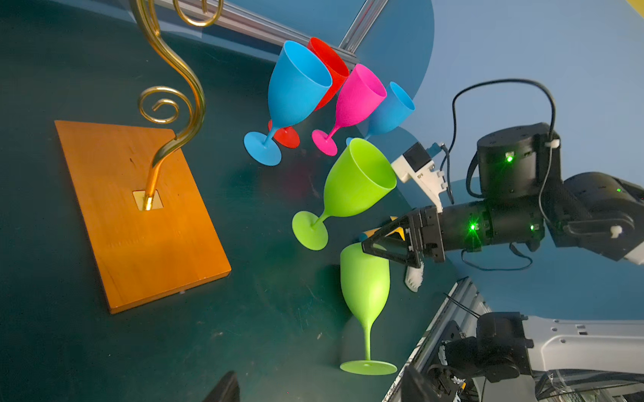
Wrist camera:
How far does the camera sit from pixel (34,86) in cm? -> 31.2 cm
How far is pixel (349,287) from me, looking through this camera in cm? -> 36.2 cm
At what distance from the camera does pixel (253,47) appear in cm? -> 64.1 cm
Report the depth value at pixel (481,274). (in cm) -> 70.4 cm
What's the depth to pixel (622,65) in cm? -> 50.9 cm
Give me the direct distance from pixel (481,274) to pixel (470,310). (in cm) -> 13.3 cm
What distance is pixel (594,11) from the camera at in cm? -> 52.4 cm
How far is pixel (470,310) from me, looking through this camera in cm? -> 61.4 cm
